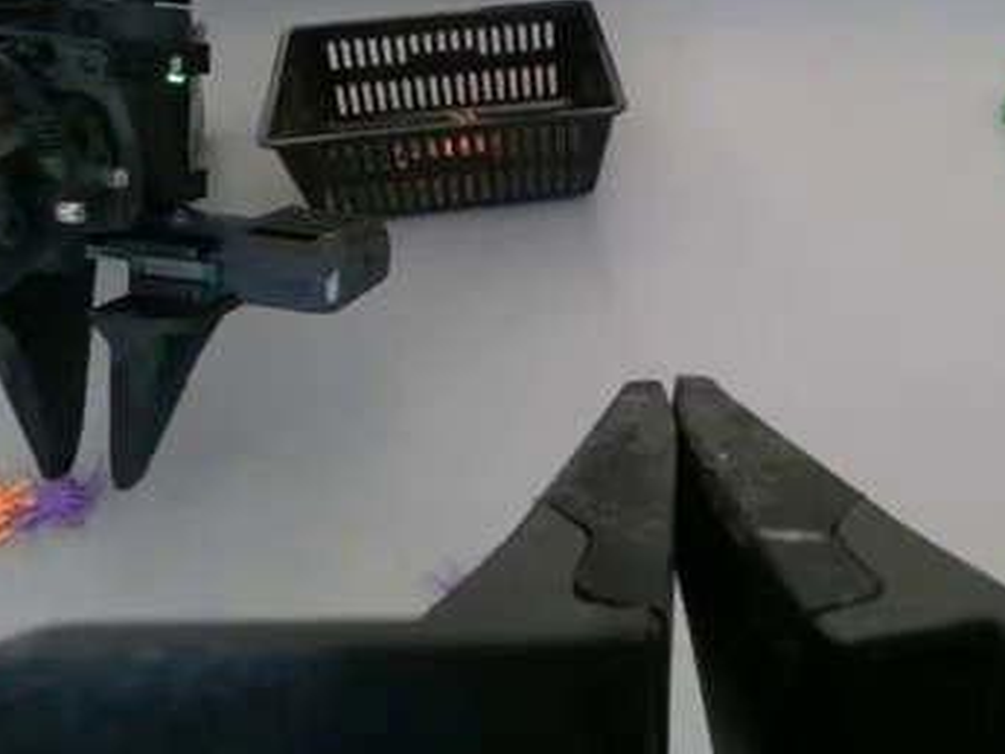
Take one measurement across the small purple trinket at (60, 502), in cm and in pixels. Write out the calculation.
Real size ≈ 2.6 cm
Edge pixels: (24, 510), (101, 494)
Apparent size = √((101 − 24)² + (510 − 494)²) = 79 px
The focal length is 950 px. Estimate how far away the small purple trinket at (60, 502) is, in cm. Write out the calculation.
Depth = focal length × real size / apparent size = 950 × 2.6 / 79 = 31.3 cm
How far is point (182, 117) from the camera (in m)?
0.28
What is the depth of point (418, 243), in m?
0.43
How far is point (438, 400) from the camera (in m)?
0.35
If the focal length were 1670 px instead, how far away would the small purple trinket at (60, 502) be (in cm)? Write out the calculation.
Depth = focal length × real size / apparent size = 1670 × 2.6 / 79 = 55.0 cm
